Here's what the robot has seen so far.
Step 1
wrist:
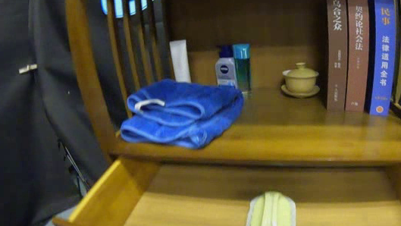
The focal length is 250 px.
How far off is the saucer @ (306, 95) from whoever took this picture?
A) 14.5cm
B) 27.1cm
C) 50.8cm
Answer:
C
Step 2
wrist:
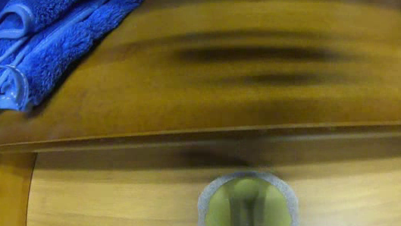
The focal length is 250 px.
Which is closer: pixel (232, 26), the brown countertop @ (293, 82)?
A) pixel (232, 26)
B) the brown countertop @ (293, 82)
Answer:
B
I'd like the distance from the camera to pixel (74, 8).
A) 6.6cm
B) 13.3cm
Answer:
B
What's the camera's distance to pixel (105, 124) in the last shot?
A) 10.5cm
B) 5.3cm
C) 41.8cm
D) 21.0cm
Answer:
A
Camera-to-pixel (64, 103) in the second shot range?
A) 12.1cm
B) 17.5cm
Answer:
A
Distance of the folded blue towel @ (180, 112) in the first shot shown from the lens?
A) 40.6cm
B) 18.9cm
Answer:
A
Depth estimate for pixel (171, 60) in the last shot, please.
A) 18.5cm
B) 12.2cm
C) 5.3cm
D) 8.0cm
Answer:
B
